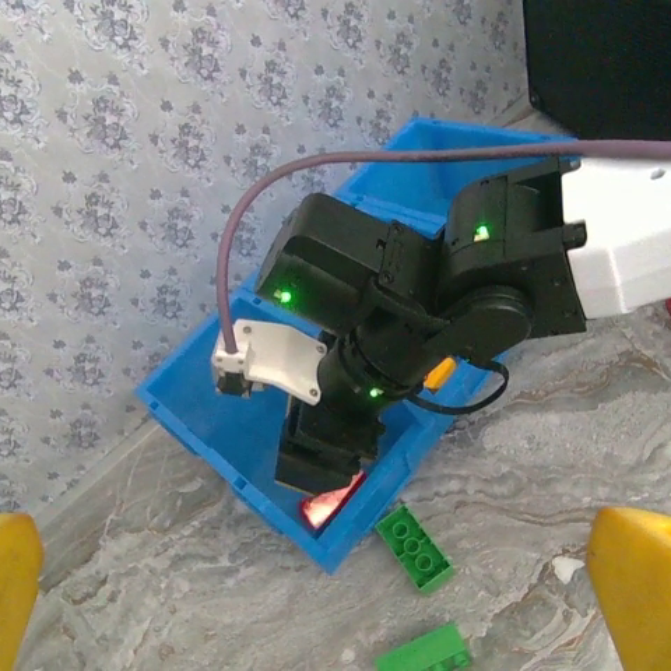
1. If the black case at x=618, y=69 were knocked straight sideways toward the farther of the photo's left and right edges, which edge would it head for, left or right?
Left
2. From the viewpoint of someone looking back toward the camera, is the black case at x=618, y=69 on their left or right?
Left
